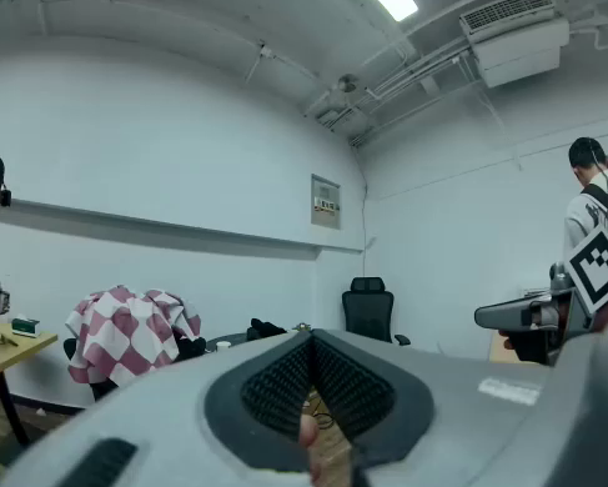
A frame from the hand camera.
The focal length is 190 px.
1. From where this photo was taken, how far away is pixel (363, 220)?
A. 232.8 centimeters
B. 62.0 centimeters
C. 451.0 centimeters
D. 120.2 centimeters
A. 232.8 centimeters
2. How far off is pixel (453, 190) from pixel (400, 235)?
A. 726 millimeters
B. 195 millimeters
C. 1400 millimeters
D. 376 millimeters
A. 726 millimeters
